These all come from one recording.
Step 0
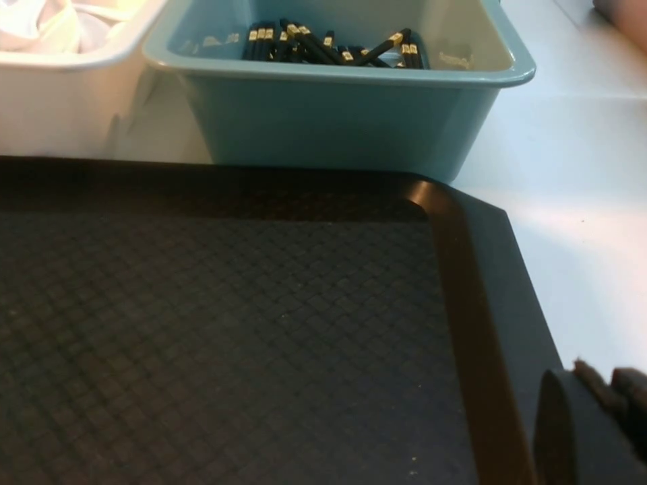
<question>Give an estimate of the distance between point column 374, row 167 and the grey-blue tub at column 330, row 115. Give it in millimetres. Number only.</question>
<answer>55</answer>
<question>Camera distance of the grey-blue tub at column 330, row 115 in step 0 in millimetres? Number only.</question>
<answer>369</answer>
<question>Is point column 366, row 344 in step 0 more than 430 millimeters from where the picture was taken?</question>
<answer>Nope.</answer>
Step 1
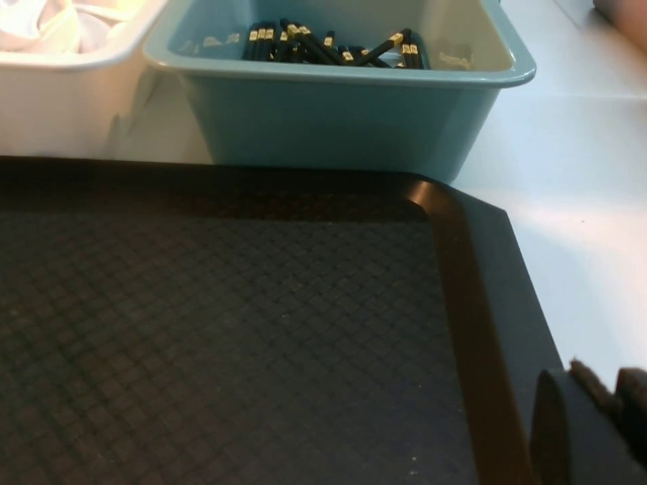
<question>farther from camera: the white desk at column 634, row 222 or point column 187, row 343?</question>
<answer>white desk at column 634, row 222</answer>
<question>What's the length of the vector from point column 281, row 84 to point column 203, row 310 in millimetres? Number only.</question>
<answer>134</answer>
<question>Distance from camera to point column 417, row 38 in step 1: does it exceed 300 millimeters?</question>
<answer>Yep.</answer>
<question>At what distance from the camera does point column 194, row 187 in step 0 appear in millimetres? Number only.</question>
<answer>397</answer>
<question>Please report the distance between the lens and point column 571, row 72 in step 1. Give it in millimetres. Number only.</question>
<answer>575</answer>
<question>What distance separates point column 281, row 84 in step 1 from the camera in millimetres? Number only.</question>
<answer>351</answer>
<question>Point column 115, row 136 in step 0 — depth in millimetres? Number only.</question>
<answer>416</answer>
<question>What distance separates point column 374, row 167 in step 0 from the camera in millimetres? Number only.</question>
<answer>407</answer>
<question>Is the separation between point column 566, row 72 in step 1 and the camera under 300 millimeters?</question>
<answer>Nope.</answer>
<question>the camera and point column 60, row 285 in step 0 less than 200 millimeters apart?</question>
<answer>Nope.</answer>
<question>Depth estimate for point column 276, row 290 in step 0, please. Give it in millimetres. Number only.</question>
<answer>328</answer>
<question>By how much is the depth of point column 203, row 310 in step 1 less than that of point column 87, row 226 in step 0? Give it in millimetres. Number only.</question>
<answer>55</answer>
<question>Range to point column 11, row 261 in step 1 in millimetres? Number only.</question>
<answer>349</answer>
